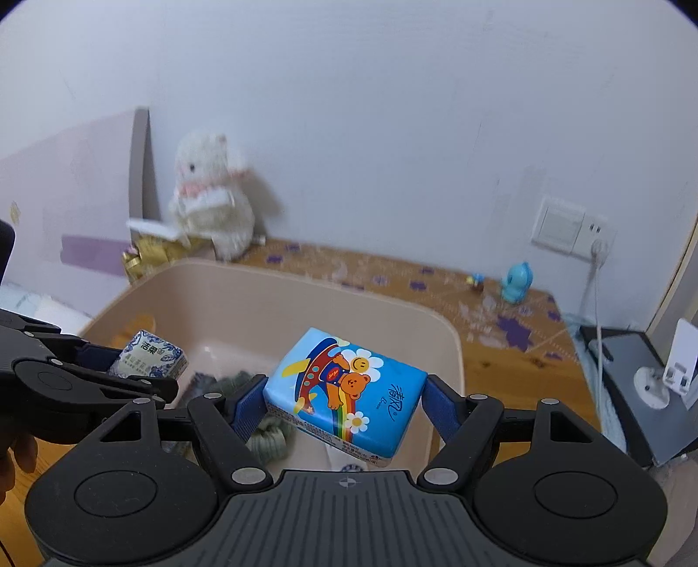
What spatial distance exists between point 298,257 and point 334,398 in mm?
483

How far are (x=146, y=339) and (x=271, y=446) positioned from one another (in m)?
0.137

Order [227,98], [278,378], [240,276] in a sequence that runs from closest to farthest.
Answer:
[278,378] < [240,276] < [227,98]

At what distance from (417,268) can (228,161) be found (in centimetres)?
37.9

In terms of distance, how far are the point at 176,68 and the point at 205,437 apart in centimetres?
70.7

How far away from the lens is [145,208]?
665mm

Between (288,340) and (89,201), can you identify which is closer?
(288,340)

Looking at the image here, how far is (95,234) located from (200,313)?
553 mm

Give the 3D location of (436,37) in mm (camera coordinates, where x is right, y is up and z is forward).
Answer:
(141, 418, 367)

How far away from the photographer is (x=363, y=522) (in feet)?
0.149

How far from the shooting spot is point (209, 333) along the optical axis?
363mm

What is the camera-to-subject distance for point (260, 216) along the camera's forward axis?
0.619 meters

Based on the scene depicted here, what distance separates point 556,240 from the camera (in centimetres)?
50.0

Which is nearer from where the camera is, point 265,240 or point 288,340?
point 288,340

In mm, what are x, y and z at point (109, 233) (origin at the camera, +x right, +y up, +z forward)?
(-548, 167, 600)

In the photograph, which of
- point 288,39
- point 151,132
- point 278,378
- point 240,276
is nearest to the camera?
point 278,378

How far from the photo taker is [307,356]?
0.436 feet

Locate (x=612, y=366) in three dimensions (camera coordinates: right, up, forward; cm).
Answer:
(47.7, -10.9, 43.2)

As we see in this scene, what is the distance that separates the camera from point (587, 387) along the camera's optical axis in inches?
13.95

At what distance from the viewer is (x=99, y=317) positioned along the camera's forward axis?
23.3 centimetres

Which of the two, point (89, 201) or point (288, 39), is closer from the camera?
point (288, 39)

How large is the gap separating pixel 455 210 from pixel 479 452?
52.9 centimetres

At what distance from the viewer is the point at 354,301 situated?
0.950ft
